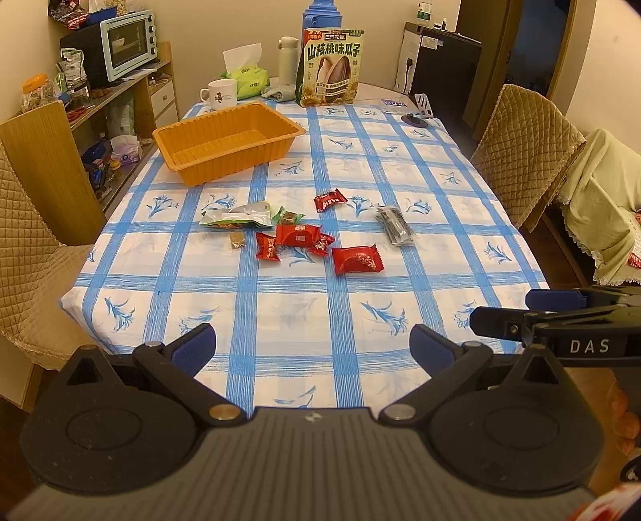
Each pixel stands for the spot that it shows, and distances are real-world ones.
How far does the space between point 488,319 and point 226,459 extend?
17.8 cm

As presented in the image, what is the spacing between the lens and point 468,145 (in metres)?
2.268

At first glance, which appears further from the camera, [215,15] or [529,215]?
[215,15]

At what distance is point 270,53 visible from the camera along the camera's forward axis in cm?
127.8

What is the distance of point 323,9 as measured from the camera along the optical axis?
0.691 m

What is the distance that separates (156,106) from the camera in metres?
1.210

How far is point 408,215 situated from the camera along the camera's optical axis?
0.507m

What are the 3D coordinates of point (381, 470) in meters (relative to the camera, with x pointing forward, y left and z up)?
(0.042, -0.012, -0.039)

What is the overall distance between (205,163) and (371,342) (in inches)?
15.70

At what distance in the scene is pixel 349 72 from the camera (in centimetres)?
77.5

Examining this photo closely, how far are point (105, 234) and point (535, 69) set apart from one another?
499.6 cm

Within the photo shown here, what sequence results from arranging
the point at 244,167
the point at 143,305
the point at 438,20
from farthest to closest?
the point at 438,20, the point at 244,167, the point at 143,305

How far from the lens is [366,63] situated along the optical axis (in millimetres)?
1316

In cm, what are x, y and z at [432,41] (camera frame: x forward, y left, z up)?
(94.8, -50.5, 89.2)

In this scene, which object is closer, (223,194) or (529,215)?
(223,194)

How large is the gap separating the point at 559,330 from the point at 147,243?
49.8cm

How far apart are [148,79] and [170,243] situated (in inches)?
51.44

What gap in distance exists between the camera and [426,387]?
0.067 meters

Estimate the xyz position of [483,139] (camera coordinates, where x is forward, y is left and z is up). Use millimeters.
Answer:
(1056, -727, 485)

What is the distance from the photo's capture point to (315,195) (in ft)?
1.707

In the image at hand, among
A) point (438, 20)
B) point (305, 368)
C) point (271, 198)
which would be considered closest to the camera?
point (305, 368)

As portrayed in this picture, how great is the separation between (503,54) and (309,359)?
313.4cm
